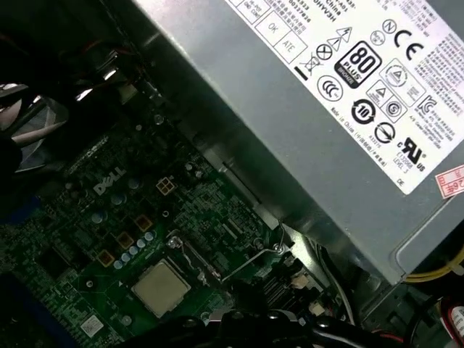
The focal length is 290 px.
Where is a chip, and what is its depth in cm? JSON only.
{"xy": [162, 289], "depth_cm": 20.6}
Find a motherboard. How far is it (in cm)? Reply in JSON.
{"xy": [134, 241], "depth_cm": 21.0}
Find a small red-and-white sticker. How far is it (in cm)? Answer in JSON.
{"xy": [450, 181], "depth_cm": 7.9}
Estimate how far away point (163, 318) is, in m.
0.209
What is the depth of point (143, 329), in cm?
21.0
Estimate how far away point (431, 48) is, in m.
0.080
